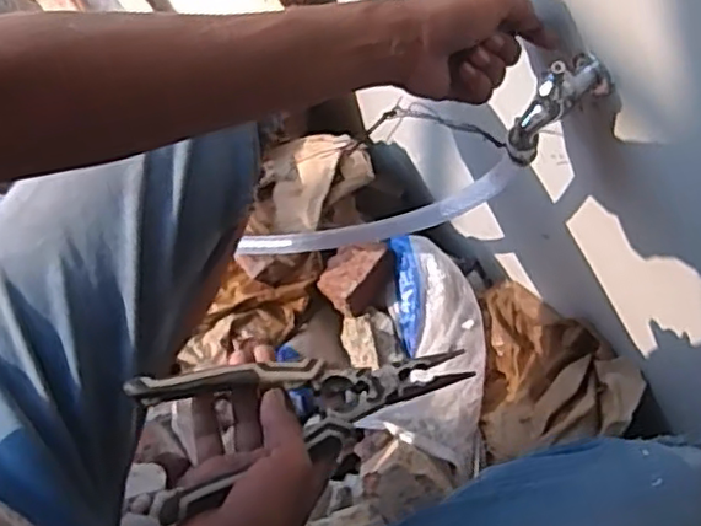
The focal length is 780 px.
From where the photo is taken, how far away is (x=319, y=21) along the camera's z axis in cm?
46.4

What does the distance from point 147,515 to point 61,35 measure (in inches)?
19.54

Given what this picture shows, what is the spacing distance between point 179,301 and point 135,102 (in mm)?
185

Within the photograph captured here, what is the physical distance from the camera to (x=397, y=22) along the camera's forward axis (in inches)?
18.91

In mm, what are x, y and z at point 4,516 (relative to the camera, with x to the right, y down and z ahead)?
(-200, 147, 462)

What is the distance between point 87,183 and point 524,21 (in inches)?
12.83

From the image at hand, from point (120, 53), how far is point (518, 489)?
0.313 meters

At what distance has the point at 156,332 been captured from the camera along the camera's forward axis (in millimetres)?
552

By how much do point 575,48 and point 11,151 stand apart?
0.371m

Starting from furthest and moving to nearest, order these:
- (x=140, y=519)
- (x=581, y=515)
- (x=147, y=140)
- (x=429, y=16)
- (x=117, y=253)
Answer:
(x=140, y=519)
(x=117, y=253)
(x=429, y=16)
(x=147, y=140)
(x=581, y=515)

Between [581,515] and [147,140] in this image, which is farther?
[147,140]

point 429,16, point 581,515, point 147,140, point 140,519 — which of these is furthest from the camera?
point 140,519

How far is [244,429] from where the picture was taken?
20.07 inches

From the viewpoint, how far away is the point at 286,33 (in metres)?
0.451

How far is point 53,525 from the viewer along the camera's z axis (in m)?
0.475

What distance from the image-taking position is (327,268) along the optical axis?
951 millimetres

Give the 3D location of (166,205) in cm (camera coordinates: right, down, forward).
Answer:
(-12.7, -4.0, 55.3)

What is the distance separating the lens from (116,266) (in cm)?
53.9

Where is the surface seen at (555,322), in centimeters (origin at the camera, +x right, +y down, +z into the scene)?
(23.7, 6.9, 88.0)

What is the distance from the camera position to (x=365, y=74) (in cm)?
48.7

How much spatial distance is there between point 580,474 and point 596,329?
1.396 ft

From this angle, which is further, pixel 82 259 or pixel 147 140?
pixel 82 259

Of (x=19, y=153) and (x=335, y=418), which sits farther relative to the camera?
(x=335, y=418)
